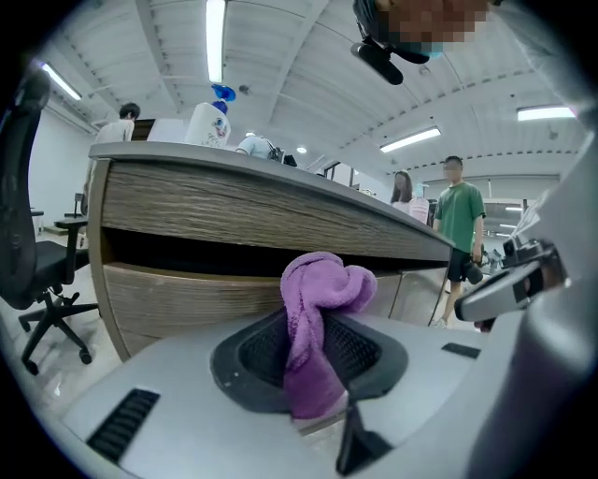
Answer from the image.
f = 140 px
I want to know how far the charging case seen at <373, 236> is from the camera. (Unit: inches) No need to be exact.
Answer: I don't see the charging case anywhere in the frame.
How much distance separates the camera from point <306, 142>? (Unit: inches) No need to be exact.
Answer: The camera is 109 inches from point <306, 142>.
Point to any cabinet door.
Answer: <177, 304>
what depth is point <352, 123> at
(Unit: inches) No need to be exact.
Answer: It's about 84 inches away.
